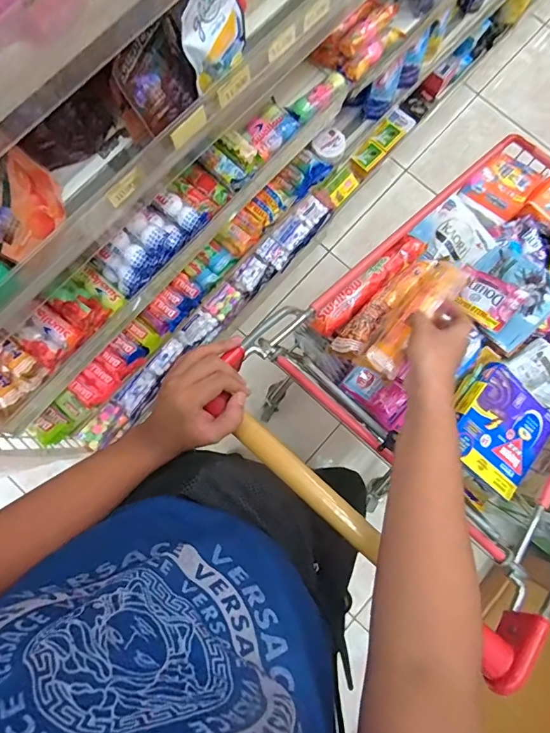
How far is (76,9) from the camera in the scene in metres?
0.36

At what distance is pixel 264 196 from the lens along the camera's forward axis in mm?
1061

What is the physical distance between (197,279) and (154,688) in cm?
87.9

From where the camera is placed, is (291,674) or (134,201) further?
(134,201)

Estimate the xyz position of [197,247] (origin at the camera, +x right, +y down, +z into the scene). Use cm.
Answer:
(-14.8, -22.8, 86.3)

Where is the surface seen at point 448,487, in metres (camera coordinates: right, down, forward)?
(0.149, 0.104, 0.387)

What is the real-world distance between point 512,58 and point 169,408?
2150mm

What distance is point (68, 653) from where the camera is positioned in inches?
9.51

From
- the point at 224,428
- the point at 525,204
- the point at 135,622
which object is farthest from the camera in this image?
the point at 525,204

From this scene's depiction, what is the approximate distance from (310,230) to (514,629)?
1114 mm

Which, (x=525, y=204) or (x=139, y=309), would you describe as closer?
(x=525, y=204)

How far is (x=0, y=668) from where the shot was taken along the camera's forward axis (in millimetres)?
229

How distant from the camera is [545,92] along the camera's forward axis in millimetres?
1816

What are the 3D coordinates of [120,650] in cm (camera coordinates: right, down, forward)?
(-9.1, 16.8, 26.7)

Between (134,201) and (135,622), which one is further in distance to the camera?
(134,201)

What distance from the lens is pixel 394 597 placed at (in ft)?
1.20

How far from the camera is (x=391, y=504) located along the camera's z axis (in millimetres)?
408

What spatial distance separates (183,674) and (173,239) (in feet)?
2.12

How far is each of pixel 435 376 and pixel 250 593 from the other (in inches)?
10.05

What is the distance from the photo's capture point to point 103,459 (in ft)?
1.49

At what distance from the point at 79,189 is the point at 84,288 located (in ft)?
0.82

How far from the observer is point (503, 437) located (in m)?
0.62

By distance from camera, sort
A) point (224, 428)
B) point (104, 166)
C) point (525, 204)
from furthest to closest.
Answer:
1. point (525, 204)
2. point (104, 166)
3. point (224, 428)
